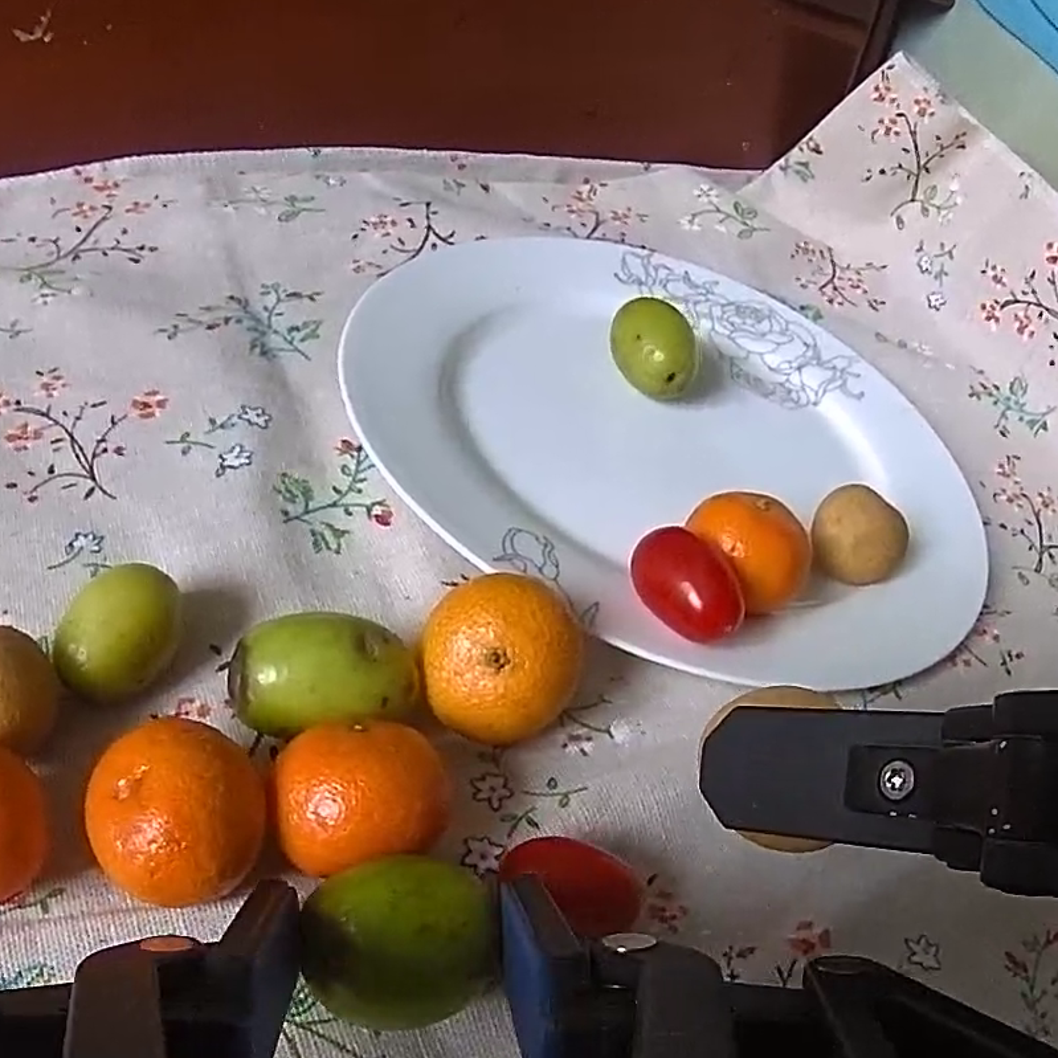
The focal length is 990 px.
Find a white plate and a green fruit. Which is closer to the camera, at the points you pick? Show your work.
White plate: at (487, 403), depth ~ 27.7 cm
Green fruit: at (400, 940), depth ~ 13.9 cm
Comparison: 13.9 < 27.7
Answer: green fruit
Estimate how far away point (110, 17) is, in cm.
29.0
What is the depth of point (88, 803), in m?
0.165
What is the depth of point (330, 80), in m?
0.337
